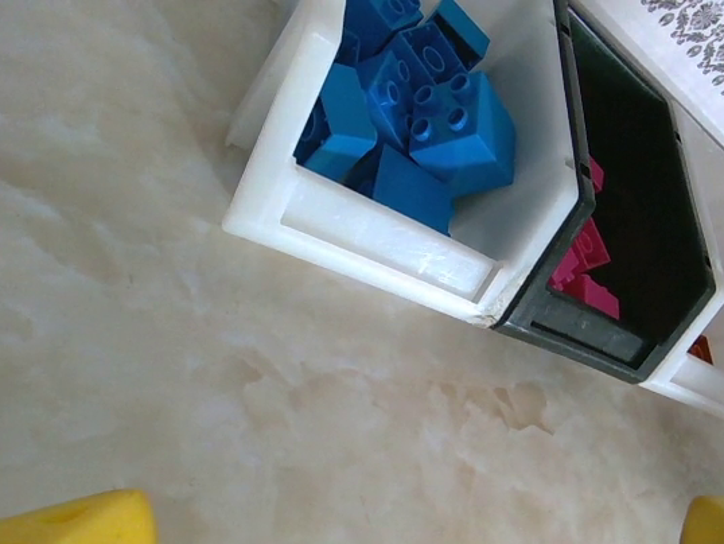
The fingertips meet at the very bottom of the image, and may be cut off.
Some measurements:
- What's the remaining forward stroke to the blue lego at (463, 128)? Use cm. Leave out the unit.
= 15.5
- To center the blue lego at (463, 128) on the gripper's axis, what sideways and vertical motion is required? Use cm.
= right: 1.8, up: 5.1
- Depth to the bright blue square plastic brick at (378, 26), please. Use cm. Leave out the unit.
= 23.6
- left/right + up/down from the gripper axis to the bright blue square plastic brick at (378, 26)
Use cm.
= left: 1.8, up: 9.0
